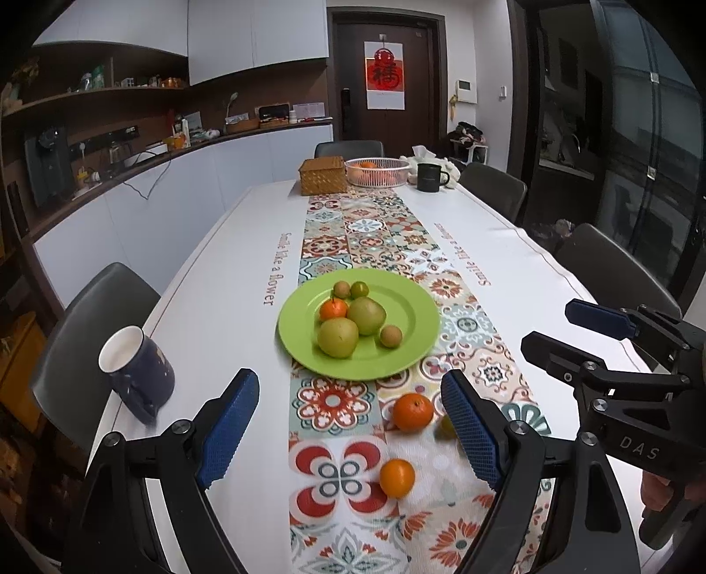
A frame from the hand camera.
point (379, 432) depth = 258 millimeters
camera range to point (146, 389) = 248 millimeters
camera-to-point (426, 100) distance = 1882 millimeters
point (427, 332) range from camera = 340 millimeters
